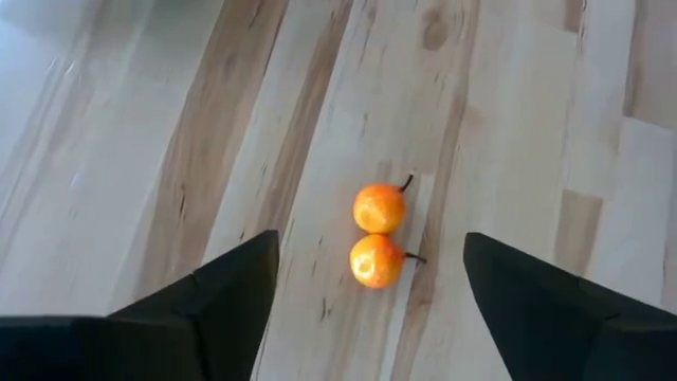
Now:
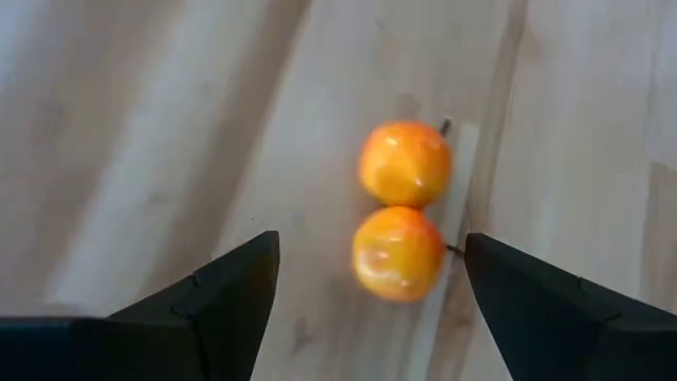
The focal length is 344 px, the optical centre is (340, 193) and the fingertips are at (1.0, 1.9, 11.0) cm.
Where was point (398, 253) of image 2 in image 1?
[374, 262]
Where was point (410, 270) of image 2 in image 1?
[381, 271]
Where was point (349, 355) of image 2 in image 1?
[353, 322]
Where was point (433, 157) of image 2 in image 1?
[392, 206]
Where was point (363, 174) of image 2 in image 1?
[355, 216]
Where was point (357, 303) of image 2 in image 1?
[356, 290]
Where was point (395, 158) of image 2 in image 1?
[371, 207]
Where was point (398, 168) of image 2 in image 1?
[373, 213]
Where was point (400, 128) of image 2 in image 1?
[374, 189]
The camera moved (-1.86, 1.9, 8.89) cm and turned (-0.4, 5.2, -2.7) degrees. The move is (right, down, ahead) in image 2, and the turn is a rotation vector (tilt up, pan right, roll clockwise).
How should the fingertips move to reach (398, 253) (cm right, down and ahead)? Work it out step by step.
Same point in image 1: (374, 262)
Lens distortion: small
Corrected for the turn = (374, 262) rotated by (0.4, -5.2, 2.7) degrees = (339, 260)
Parallax in x = 339 - 398 = -59 px
Pixels from centre = 339 - 340 = -1 px
Depth = (focal length × move right - pixels from centre × move ahead) / parallax = (344 × (-1.86) - (-1) × 8.89) / (-59) = (-639.84 - (-8.89)) / (-59) = -630.95 / (-59) = 10.7 cm
Right of the camera = (x - centre x) × depth / focal length = (398 - 340) × 10.7 / 344 = 1.8 cm
Down from the camera = (y - centre y) × depth / focal length = (253 - 193) × 10.7 / 344 = 1.9 cm
Offset = (right, down, depth) - fingertips = (1.8, 1.9, 10.7) - (1.0, 1.9, 11.0) = (0.8, 0.0, -0.3) cm
Would closing now pinch that exact spot? yes
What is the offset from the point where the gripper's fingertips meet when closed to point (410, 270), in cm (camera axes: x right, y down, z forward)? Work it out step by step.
Same point in image 1: (381, 271)
Lens distortion: small
Corrected for the turn = (381, 271) rotated by (0.4, -5.2, 2.7) degrees = (346, 269)
Parallax in x = 346 - 410 = -64 px
Pixels from centre = 346 - 340 = 6 px
Depth = (focal length × move right - pixels from centre × move ahead) / parallax = (344 × (-1.86) - 6 × 8.89) / (-64) = (-639.84 - 53.34) / (-64) = -693.18 / (-64) = 10.8 cm
Right of the camera = (x - centre x) × depth / focal length = (410 - 340) × 10.8 / 344 = 2.2 cm
Down from the camera = (y - centre y) × depth / focal length = (270 - 193) × 10.8 / 344 = 2.4 cm
Offset = (right, down, depth) - fingertips = (2.2, 2.4, 10.8) - (1.0, 1.9, 11.0) = (1.2, 0.5, -0.2) cm
Would closing now pinch that exact spot? yes
